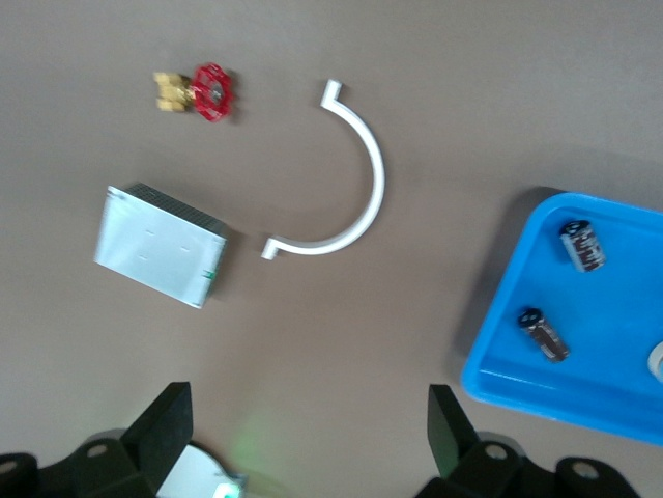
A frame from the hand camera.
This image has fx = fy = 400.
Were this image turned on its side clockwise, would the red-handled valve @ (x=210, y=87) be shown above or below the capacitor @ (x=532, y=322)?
Above

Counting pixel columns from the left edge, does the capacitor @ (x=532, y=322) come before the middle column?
No

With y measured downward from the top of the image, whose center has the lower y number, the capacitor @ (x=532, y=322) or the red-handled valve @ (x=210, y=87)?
The red-handled valve

